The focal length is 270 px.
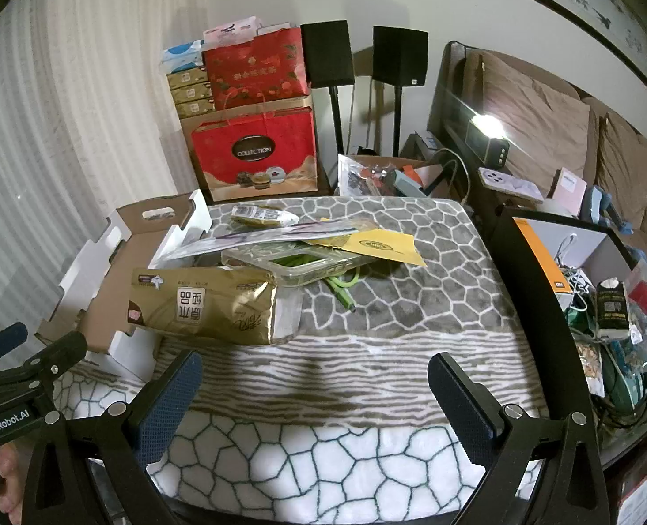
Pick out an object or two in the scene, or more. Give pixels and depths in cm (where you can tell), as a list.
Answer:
- patterned cloth (366, 368): 22.2 cm
- cluttered side table (587, 262)
- small wrapped packet (262, 214): 32.2 cm
- clear plastic case (304, 262)
- yellow envelope (380, 245)
- gold packet (207, 304): 17.4 cm

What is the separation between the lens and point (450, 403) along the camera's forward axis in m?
0.083

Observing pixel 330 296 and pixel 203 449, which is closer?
pixel 203 449

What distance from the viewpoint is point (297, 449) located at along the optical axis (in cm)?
17.2

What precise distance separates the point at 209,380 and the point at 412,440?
18.4 cm

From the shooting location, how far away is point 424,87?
2.983 feet

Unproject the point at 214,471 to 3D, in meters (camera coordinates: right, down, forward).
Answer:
(-0.086, 0.166, 0.156)

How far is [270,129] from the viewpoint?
2.079ft

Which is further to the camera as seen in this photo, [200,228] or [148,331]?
[200,228]

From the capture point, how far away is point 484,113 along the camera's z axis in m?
0.720

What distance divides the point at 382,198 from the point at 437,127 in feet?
2.831

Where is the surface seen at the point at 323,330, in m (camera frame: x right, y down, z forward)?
(0.000, 0.065, 0.254)

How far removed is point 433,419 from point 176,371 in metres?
0.197

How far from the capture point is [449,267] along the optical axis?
302mm

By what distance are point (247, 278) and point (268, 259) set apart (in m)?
0.024

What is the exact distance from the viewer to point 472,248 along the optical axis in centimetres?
32.4

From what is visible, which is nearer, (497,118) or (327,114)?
(497,118)

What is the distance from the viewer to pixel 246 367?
228 millimetres
